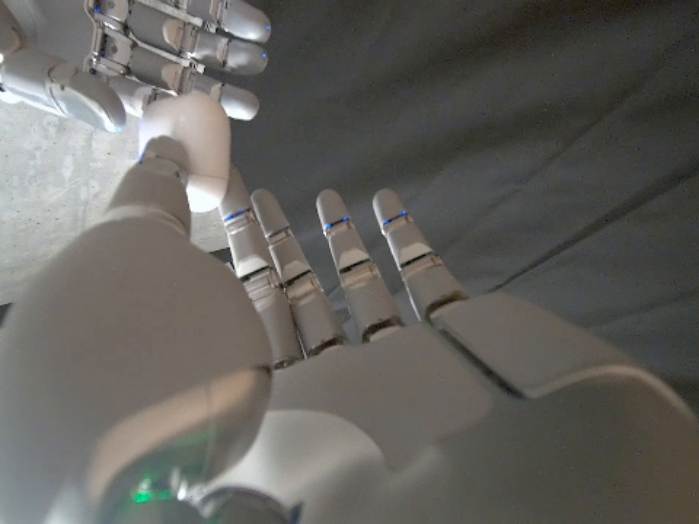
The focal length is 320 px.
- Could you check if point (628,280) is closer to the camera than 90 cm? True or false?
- True.
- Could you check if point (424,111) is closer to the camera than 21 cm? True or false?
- False.
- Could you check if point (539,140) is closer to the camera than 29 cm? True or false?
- False.
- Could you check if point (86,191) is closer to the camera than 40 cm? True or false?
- False.
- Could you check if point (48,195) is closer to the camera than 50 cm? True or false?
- False.
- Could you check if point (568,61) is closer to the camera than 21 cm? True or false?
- False.
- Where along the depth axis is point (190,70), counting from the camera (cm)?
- ~19.2 cm.
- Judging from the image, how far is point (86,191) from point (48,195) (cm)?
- ~9.3 cm.
